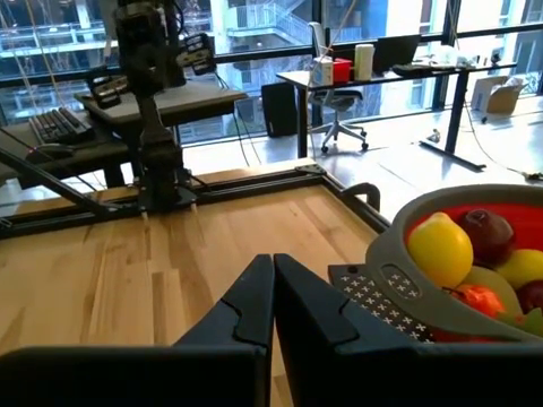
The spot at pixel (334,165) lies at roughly 3427mm from the camera.
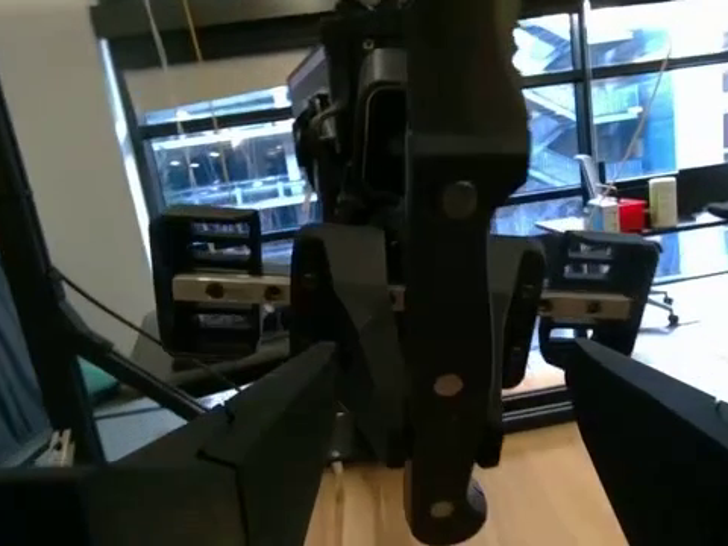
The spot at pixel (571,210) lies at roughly 3526mm from the camera.
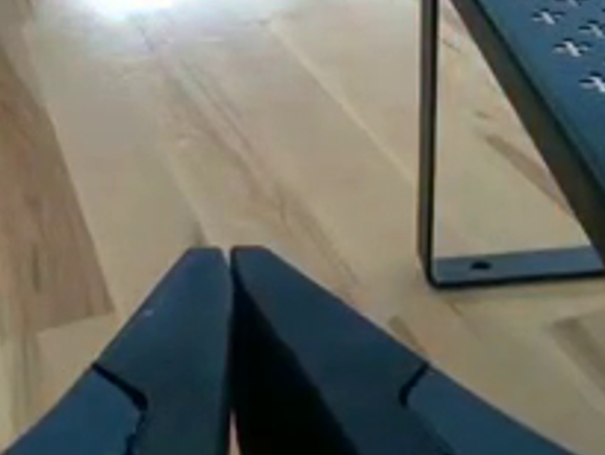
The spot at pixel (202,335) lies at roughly 82mm from the camera.
